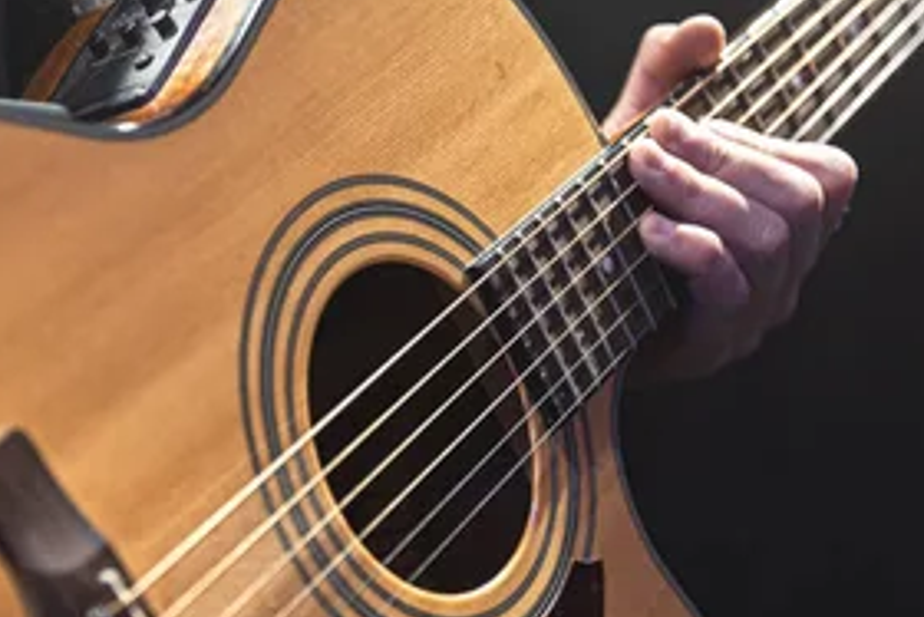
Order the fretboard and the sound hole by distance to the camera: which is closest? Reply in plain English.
In the depth comparison of the fretboard and the sound hole, the closer one is the sound hole.
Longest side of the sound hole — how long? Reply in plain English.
Physically, the sound hole is about 9.4cm in length.
